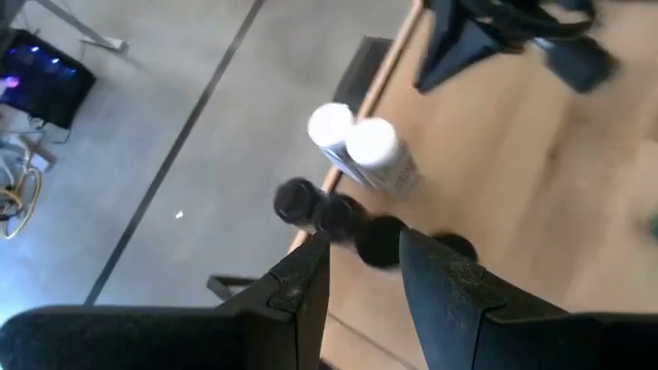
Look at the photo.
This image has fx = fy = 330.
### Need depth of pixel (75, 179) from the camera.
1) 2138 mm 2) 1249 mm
1) 2138 mm

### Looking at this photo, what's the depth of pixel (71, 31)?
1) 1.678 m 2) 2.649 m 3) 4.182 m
2) 2.649 m

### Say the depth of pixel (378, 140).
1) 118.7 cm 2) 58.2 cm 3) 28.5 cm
3) 28.5 cm

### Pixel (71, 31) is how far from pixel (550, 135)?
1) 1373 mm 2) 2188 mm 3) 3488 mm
3) 3488 mm

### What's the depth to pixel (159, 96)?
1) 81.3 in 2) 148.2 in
1) 81.3 in

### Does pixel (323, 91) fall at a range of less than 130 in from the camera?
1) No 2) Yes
2) Yes

